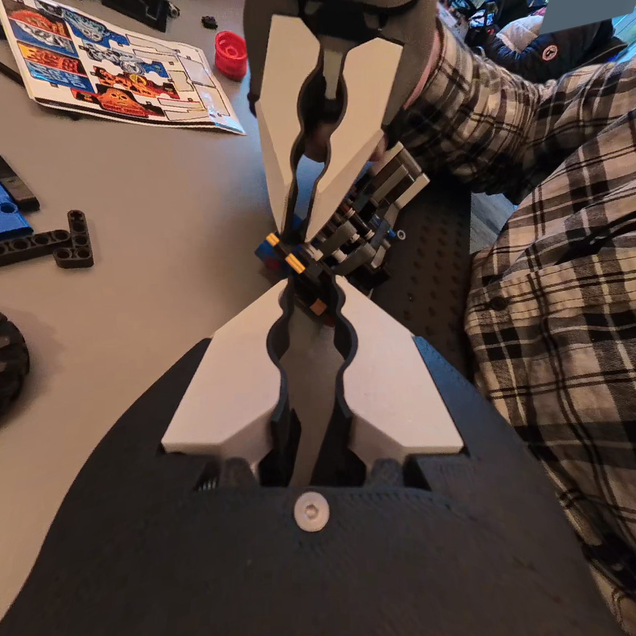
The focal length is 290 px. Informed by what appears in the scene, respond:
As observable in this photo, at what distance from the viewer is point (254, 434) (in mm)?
68

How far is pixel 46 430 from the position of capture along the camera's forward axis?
4.67 inches

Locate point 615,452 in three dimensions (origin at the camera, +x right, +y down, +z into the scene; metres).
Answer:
(0.167, 0.075, 0.167)

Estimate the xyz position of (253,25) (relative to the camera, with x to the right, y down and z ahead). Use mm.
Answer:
(-31, -138, 132)

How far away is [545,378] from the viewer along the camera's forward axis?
0.198m

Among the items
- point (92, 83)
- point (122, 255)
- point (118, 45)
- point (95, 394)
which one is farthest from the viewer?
point (118, 45)

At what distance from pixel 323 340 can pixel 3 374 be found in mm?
158

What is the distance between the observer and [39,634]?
0.125ft

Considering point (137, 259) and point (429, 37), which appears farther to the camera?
point (137, 259)

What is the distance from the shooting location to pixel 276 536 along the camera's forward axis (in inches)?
1.85

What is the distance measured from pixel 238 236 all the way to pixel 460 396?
181 millimetres

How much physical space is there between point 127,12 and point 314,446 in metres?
0.380

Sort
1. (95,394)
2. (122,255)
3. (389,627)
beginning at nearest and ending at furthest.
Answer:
(389,627), (95,394), (122,255)

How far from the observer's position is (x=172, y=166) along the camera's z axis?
0.203m

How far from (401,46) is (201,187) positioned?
5.88 inches

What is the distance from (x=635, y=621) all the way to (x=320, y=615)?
0.280 metres

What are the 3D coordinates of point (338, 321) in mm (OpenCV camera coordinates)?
(7, 1, 104)

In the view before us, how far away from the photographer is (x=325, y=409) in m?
0.187

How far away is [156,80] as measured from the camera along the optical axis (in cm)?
22.7

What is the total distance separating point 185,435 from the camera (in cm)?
6.5

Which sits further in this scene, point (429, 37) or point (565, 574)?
point (429, 37)

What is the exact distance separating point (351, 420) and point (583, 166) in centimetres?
32.4
